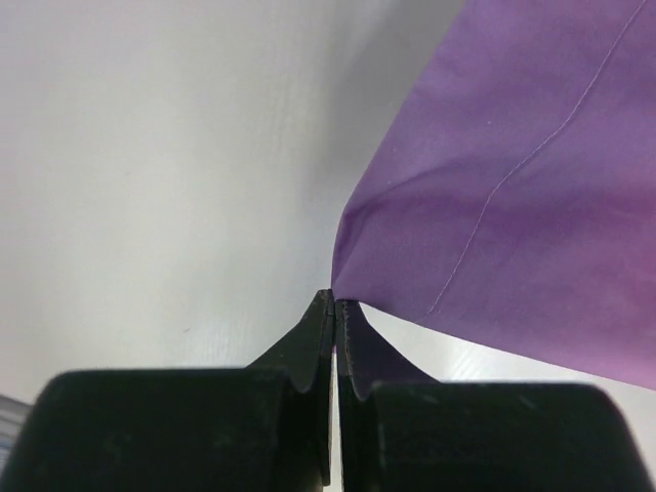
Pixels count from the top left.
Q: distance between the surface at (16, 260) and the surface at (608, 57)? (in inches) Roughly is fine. 13 inches
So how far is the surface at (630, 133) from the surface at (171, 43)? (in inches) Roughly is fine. 7 inches
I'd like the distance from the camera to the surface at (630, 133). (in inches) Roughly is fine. 6 inches
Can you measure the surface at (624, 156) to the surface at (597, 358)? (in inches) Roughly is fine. 4 inches
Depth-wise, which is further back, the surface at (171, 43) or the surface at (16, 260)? the surface at (16, 260)
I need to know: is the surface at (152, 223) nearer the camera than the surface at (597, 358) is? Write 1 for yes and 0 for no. 0
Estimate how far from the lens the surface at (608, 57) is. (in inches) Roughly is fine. 5 inches
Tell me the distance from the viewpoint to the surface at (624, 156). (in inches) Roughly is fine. 6 inches
